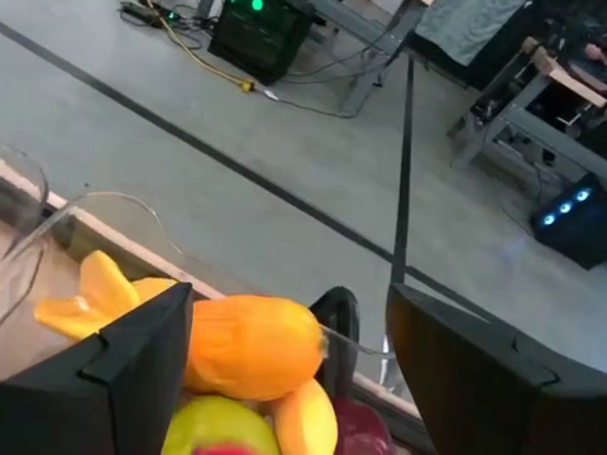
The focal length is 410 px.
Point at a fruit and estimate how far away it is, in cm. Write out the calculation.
Position in the image: (256, 335)
Edge pixels: (251, 398), (258, 296)
Size in the image = √((258 - 251)² + (398 - 296)²) = 102 px
Physical size ≈ 5.2 cm
Depth = focal length · physical size / size in the image = 410 · 5.2 / 102 = 20.9 cm
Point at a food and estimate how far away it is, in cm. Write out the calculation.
Position in the image: (304, 415)
Edge pixels: (276, 428), (335, 413)
Size in the image = √((335 - 276)² + (428 - 413)²) = 61 px
Physical size ≈ 3.3 cm
Depth = focal length · physical size / size in the image = 410 · 3.3 / 61 = 22.2 cm
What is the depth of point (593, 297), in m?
2.626
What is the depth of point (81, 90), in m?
1.861
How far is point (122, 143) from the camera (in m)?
1.738
